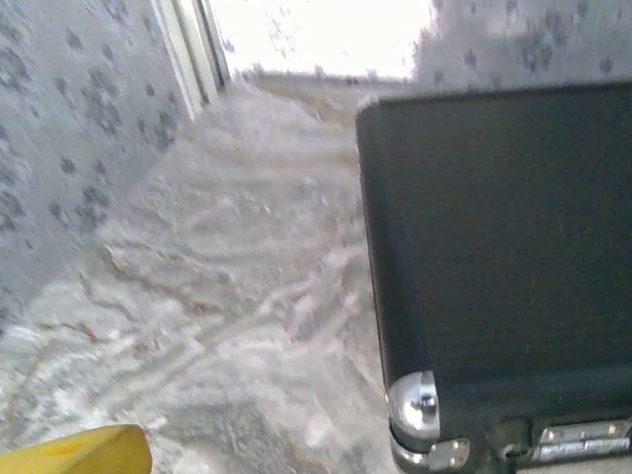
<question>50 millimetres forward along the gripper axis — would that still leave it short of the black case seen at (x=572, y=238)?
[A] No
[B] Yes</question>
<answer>[B] Yes</answer>
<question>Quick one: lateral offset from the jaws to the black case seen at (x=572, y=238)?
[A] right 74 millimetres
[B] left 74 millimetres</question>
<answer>[A] right 74 millimetres</answer>
